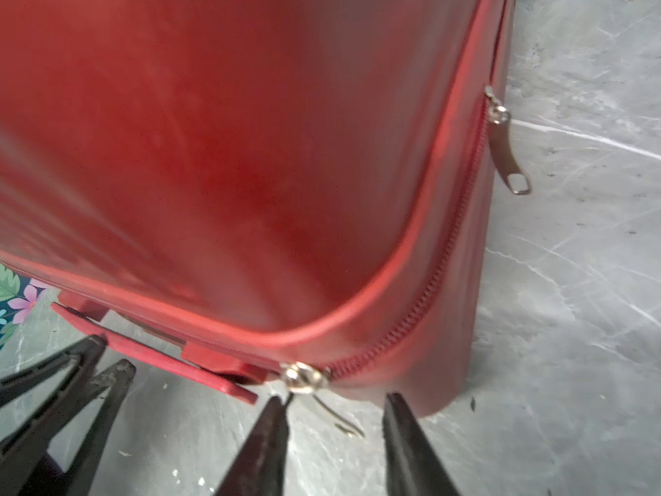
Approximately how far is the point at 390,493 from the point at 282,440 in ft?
0.10

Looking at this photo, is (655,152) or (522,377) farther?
(655,152)

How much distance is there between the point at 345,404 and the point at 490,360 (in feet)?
0.31

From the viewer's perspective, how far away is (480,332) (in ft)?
0.68

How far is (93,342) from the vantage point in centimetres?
20.8

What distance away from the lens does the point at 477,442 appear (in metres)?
0.18

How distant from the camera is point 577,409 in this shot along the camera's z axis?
169mm

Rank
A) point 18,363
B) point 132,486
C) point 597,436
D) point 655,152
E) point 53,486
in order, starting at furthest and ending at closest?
1. point 18,363
2. point 132,486
3. point 655,152
4. point 53,486
5. point 597,436

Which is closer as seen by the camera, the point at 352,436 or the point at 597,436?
the point at 597,436

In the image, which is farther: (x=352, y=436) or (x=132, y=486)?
(x=132, y=486)

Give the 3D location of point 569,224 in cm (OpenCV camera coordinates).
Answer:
(15.8, -1.5, 21.4)

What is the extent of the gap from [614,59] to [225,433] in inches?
16.56

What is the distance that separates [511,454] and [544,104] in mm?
253

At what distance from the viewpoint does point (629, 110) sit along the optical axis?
0.23m

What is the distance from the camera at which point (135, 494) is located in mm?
258

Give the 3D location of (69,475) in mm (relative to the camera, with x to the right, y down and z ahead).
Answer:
(-146, 118, 190)

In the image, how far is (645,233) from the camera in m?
0.19

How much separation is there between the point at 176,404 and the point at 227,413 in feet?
0.19

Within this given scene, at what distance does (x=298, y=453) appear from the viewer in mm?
219

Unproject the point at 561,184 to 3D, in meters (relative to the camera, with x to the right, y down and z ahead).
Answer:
(0.165, -0.043, 0.230)

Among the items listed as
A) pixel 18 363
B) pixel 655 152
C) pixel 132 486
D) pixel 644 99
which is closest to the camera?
pixel 655 152

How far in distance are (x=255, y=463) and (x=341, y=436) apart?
161 millimetres

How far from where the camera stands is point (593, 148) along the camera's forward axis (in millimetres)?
232
